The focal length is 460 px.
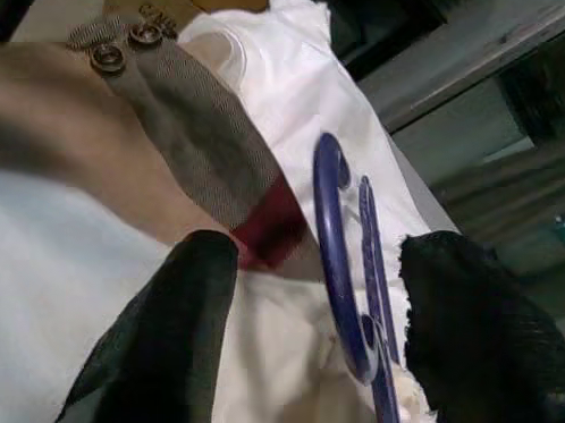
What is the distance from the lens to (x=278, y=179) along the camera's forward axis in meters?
0.151

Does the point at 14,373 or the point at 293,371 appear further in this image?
the point at 293,371

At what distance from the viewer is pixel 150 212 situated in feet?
0.429

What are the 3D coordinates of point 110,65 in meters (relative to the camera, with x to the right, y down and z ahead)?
(-0.053, -0.045, 0.138)

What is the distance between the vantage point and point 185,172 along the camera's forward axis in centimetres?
14.4

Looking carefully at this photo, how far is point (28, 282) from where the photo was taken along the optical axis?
0.105 m

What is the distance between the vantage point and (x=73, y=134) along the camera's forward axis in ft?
0.401

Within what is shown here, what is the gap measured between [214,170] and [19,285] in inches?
2.54

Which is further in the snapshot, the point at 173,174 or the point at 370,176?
the point at 370,176

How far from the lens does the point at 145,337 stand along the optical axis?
68 mm

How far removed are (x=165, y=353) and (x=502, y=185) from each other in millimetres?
1275

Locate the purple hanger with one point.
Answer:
(346, 275)

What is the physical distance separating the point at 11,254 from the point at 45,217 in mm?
12

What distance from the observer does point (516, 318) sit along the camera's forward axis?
69 mm

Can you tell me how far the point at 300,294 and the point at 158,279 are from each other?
0.288ft

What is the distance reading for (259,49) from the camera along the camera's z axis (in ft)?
0.885

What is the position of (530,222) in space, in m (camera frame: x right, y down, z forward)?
(0.627, 0.029, 1.155)

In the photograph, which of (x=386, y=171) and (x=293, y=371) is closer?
(x=293, y=371)
